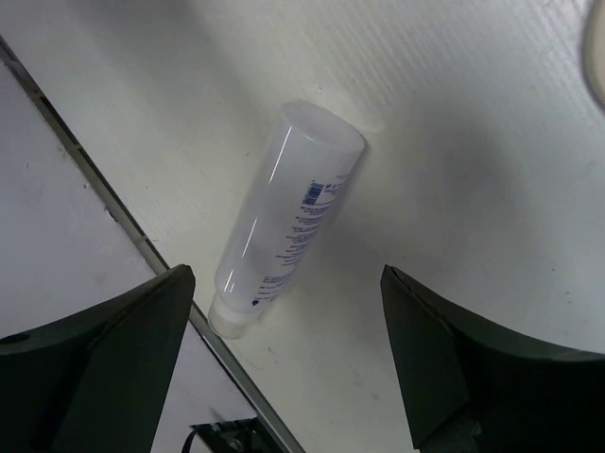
To grasp the white tube seen at (x=288, y=212), what opening width is needed, in inches? Digits only.
1.8
